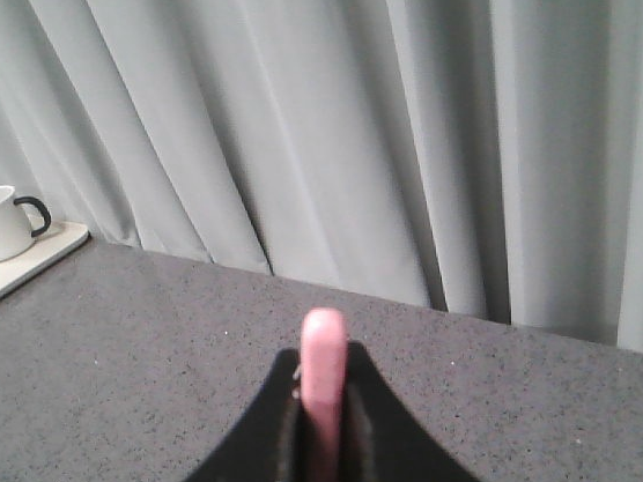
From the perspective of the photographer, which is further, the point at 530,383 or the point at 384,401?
the point at 530,383

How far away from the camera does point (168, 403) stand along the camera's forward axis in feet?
1.690

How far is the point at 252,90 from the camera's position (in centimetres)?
52.4

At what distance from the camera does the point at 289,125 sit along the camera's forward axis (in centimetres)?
50.9

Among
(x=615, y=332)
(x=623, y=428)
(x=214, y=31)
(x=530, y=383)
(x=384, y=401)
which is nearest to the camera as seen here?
(x=384, y=401)

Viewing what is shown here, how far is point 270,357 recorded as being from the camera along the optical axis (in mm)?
538

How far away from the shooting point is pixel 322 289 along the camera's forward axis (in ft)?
2.001

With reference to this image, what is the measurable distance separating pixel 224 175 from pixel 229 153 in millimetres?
24

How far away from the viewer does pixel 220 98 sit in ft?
1.843

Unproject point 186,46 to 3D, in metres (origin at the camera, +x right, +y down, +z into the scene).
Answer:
(-0.129, -0.186, 0.545)

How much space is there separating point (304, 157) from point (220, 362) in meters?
0.211

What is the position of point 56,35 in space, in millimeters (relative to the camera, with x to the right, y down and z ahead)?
(-281, -218, 603)

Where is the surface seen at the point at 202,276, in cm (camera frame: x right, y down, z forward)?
(-14.3, 4.3, 68.5)

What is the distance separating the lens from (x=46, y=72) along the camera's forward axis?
0.682 metres

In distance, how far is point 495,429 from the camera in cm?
42.1

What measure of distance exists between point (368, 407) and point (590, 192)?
1.357ft

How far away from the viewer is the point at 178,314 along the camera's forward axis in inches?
24.78

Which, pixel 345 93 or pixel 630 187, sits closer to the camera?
pixel 630 187

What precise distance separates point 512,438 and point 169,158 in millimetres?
433

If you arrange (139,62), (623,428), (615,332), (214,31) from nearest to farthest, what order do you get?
(623,428) < (615,332) < (214,31) < (139,62)

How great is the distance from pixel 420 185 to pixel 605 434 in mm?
234

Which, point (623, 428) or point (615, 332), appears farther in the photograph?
point (615, 332)

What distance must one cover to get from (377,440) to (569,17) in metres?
0.376
